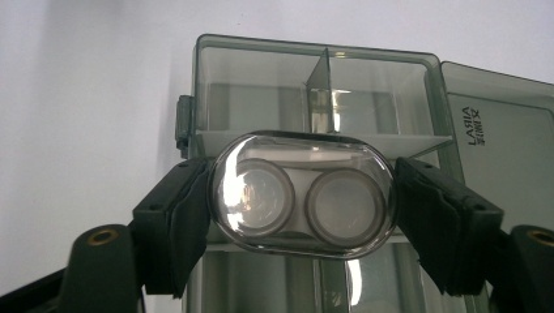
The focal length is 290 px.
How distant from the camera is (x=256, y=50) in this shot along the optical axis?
0.14 m

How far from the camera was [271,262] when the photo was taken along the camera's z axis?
0.499 feet

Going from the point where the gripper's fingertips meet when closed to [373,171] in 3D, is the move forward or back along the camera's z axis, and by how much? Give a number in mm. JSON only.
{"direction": "back", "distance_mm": 32}

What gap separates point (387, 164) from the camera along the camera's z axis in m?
0.08

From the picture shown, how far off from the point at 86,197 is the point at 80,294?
119 mm

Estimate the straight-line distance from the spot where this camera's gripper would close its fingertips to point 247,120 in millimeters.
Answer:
70

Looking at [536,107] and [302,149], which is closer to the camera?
[302,149]

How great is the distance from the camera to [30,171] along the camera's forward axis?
14.4 centimetres

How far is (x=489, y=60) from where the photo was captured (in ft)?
0.71

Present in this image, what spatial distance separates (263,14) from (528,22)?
0.730 ft

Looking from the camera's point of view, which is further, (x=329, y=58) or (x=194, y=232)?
(x=329, y=58)

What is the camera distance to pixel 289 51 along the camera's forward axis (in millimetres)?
143

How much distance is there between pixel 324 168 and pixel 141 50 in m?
0.15

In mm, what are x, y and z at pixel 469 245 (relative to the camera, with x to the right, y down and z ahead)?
(44, 20, 63)

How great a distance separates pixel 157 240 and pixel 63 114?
13.5cm

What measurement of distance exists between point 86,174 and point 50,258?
43 millimetres

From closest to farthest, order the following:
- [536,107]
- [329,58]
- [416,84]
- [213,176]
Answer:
[213,176], [329,58], [416,84], [536,107]

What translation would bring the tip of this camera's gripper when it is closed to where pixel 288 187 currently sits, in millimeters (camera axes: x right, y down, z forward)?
(-6, 2, -33)

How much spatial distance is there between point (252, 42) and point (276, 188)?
8.8 cm

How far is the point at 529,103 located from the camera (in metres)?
0.20

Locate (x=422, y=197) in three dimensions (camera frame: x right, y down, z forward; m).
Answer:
(0.040, 0.011, 0.077)

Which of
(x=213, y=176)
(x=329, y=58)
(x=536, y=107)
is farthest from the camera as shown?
(x=536, y=107)

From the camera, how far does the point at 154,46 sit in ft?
0.57

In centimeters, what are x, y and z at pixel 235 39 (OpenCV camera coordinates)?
(-2.0, -5.6, 13.7)

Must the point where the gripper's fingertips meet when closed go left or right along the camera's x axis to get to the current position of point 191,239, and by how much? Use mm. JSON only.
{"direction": "left", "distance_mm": 32}

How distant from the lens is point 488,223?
0.203 feet
